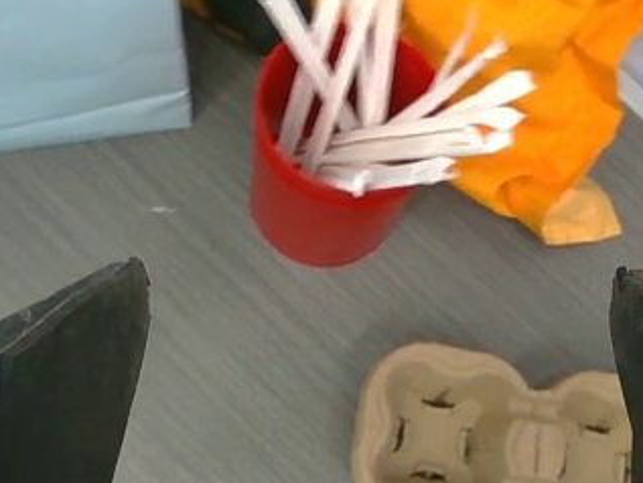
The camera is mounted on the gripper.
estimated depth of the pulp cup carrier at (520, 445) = 473 mm.
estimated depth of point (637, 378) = 130 mm.
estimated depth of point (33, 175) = 557 mm.
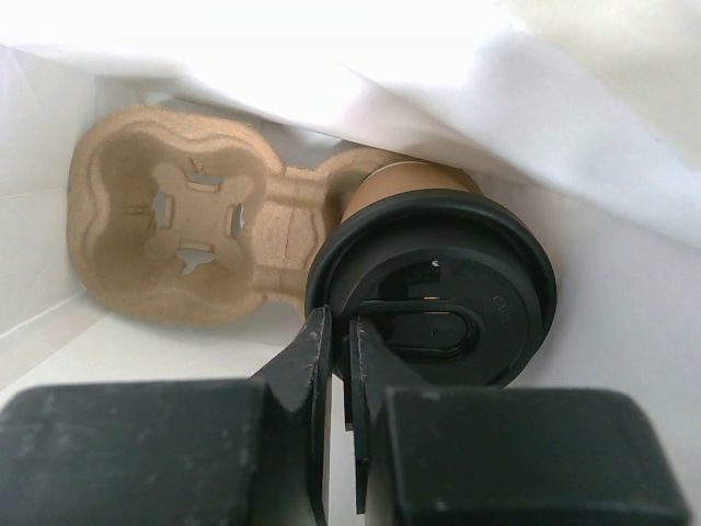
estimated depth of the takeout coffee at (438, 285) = 137 mm.
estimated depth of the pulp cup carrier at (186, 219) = 249 mm.
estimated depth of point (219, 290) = 247 mm.
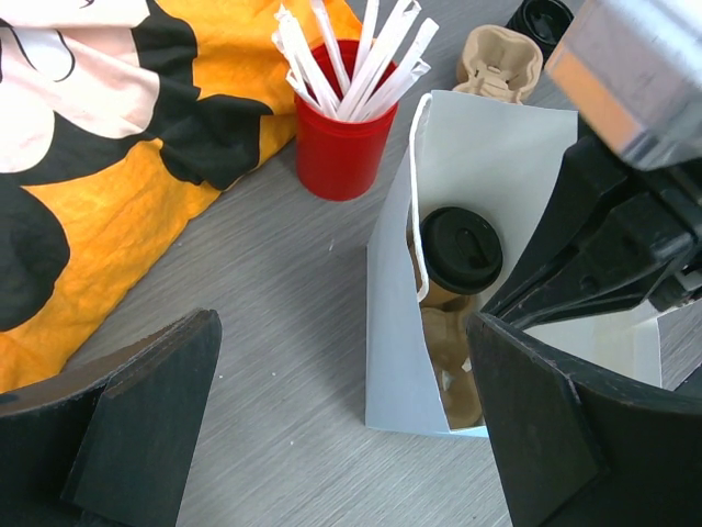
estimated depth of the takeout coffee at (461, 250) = 394 mm.
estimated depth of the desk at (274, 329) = 482 mm.
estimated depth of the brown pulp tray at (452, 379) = 467 mm.
